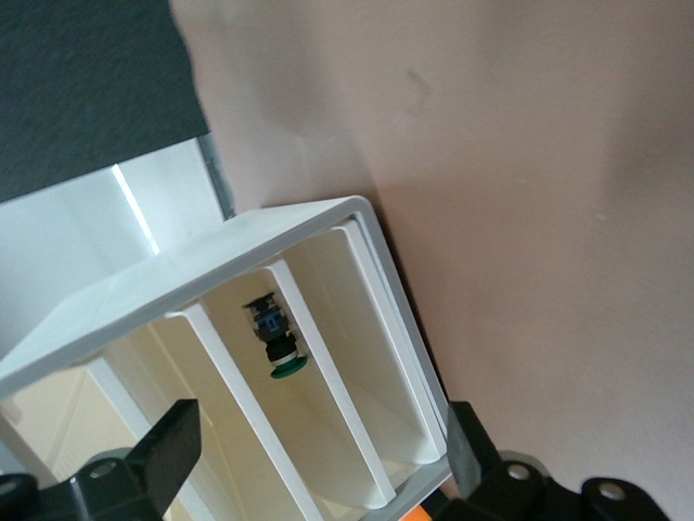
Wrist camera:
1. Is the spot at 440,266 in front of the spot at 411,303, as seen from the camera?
Yes.
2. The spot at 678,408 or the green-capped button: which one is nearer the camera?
The spot at 678,408.
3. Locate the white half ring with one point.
White half ring not found.
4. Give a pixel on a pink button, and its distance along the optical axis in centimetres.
No pink button in this image.
